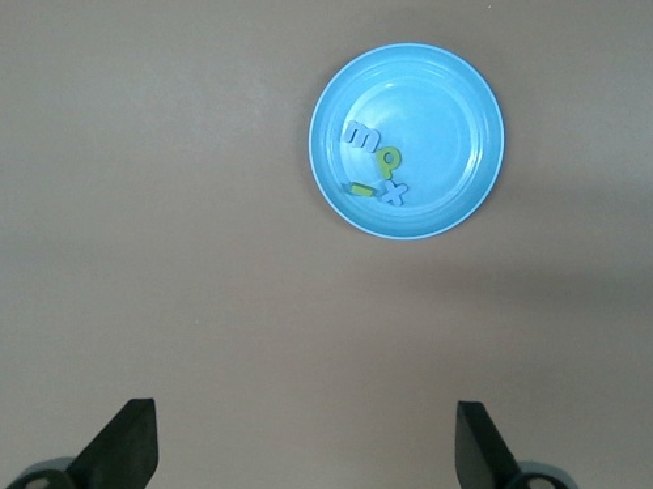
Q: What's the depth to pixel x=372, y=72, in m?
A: About 0.519 m.
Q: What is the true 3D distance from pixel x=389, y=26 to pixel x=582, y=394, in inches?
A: About 18.1 in.
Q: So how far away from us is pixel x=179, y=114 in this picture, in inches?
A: About 22.1 in.
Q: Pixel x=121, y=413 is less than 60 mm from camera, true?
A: Nope.
